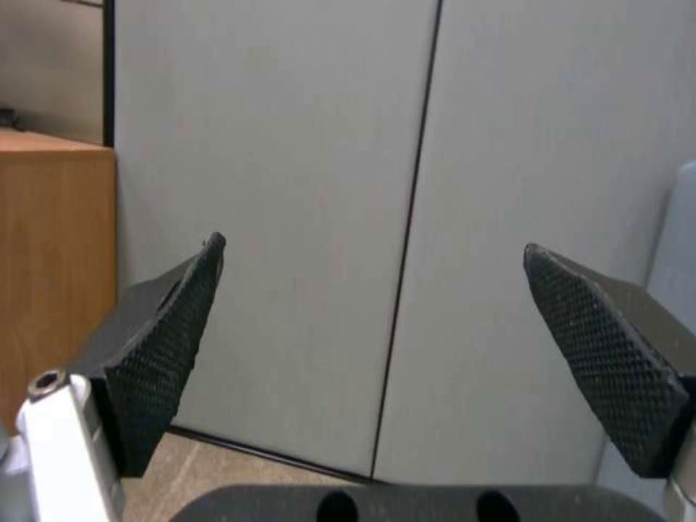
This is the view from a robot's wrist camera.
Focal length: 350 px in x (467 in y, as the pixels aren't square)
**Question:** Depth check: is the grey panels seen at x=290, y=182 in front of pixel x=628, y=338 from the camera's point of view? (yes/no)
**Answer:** no

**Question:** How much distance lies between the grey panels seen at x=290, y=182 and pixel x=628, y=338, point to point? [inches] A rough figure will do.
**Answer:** Somewhere around 22 in.

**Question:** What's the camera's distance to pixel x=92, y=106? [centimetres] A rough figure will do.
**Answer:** It's 63 cm away.

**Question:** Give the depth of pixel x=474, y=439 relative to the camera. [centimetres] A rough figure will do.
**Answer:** Approximately 63 cm.

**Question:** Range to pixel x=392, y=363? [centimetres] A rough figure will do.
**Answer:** Roughly 62 cm.

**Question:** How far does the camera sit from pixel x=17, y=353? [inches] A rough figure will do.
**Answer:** Close to 19 in.

